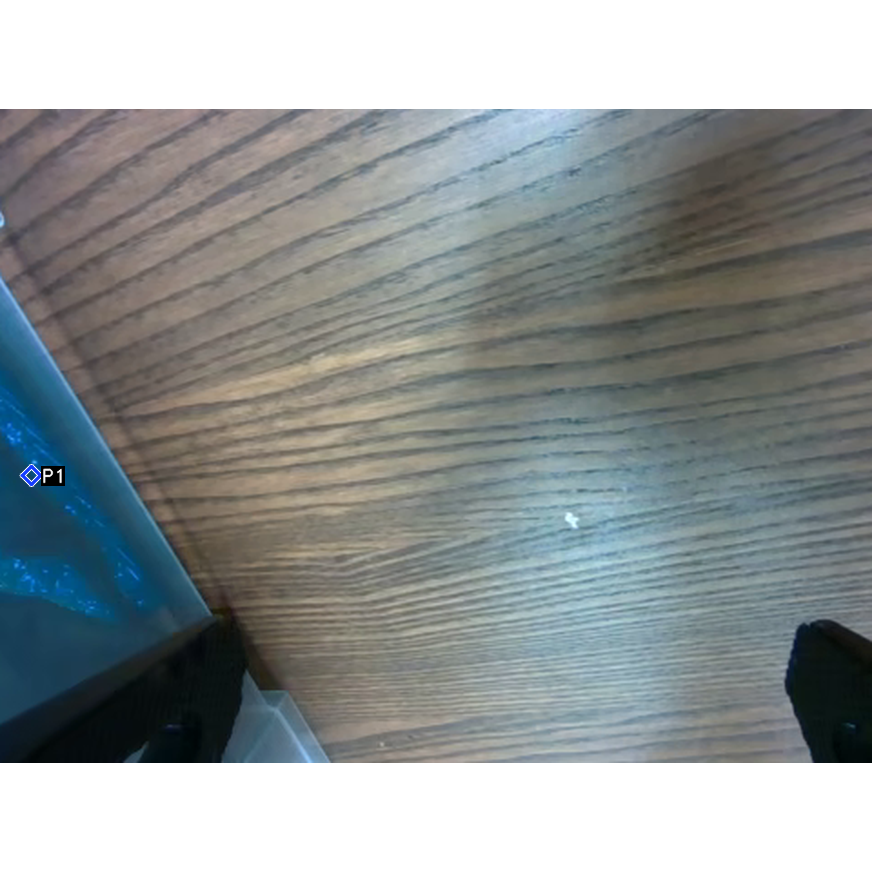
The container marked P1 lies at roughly 8.1in from the camera.
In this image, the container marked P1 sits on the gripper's left.
